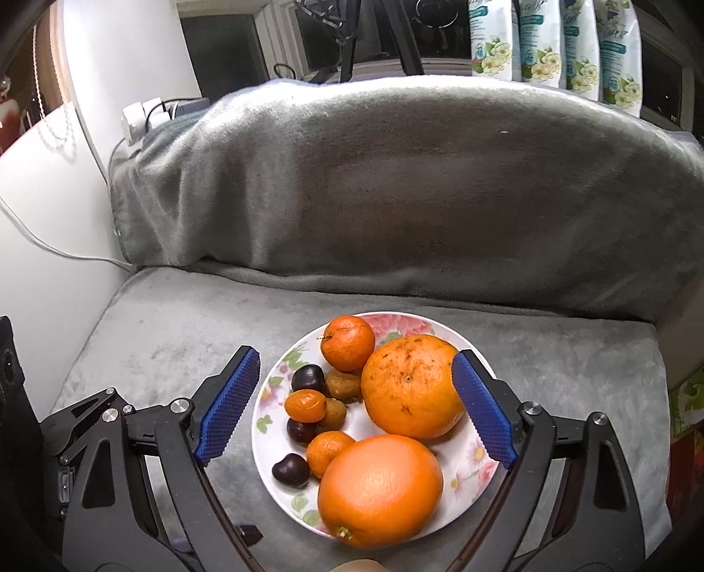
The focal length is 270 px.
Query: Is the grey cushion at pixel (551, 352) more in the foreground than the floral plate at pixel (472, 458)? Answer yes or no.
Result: No.
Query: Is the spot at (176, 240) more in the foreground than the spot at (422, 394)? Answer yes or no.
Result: No.
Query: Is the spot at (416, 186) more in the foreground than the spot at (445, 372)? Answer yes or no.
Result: No.
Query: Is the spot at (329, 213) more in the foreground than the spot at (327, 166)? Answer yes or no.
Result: No.
